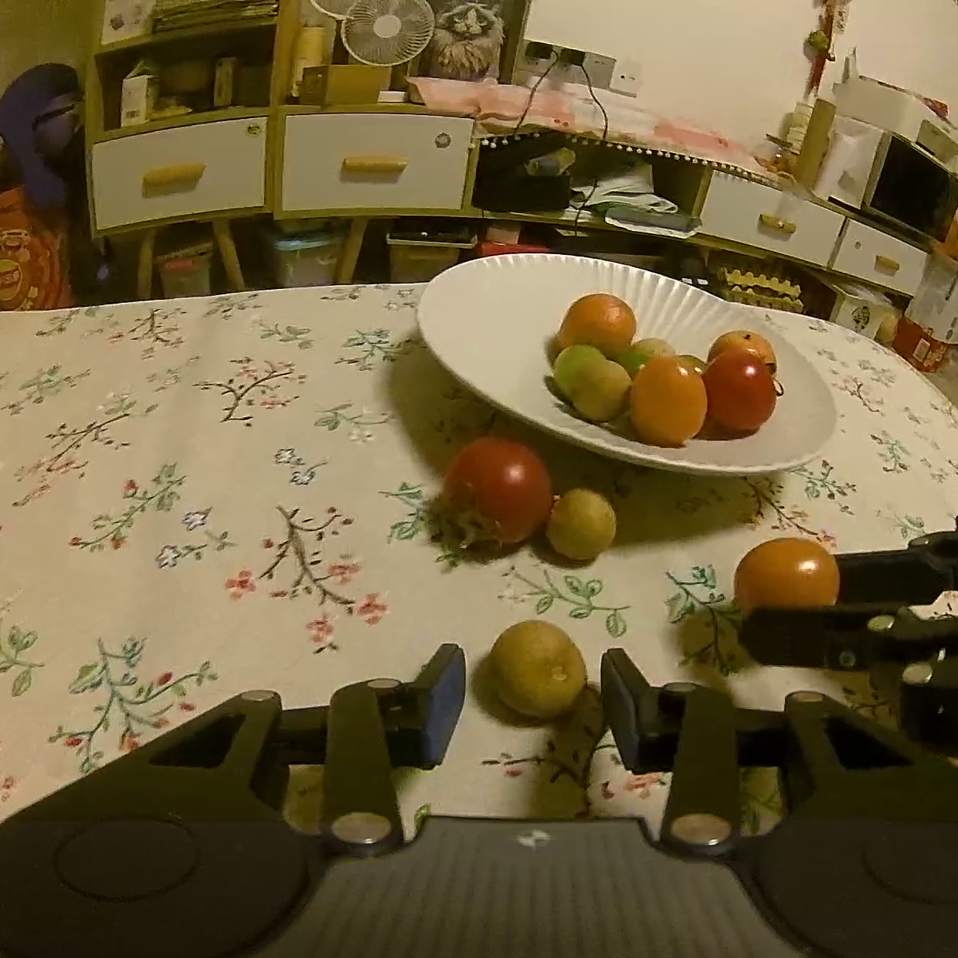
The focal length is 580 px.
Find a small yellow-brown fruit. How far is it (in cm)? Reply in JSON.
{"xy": [539, 669], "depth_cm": 15.0}
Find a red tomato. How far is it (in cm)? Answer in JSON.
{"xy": [501, 489], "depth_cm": 18.7}
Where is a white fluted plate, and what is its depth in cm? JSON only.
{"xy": [473, 325], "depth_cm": 26.8}
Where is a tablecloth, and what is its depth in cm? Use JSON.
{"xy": [126, 433], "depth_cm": 20.7}
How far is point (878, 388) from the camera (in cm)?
38.9
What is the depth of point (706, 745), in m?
0.08
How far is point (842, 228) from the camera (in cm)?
125.0
